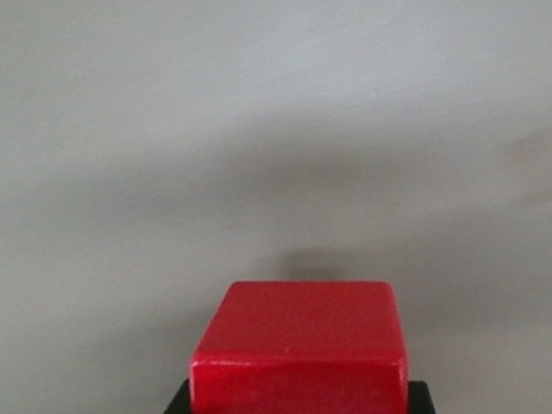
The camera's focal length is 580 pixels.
The point at (281, 209) sits 23.2 cm from the camera.
The z-distance from the camera to the point at (358, 138) is 22.6 cm.
The point at (125, 356) sits 24.5 cm from the camera.
The point at (355, 40) is at a depth of 22.0 cm.
A string stretched from the point at (281, 209) to the point at (297, 11) would measure 7.8 cm.
